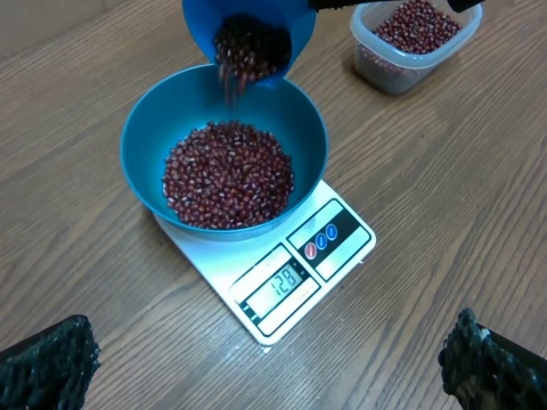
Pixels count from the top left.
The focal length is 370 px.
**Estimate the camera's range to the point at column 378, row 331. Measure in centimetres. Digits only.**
33.6

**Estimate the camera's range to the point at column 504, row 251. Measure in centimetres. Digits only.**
37.9

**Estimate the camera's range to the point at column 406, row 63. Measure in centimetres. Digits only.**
40.0

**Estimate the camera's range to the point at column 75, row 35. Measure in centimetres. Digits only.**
49.2

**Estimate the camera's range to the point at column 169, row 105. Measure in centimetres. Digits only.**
34.0

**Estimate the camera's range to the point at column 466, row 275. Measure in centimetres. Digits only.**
36.5

